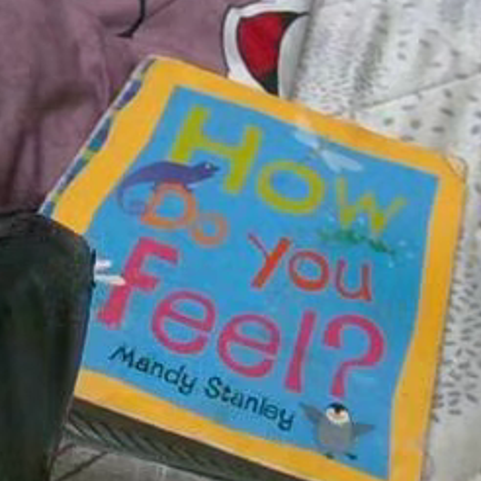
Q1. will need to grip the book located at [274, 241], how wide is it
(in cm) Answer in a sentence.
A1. From the image, the width of the book located at [274, 241] is estimated at 16.6 cm.

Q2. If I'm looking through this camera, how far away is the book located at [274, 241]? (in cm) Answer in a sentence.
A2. In this image, the depth of the book located at [274, 241] is roughly 33.1 cm.

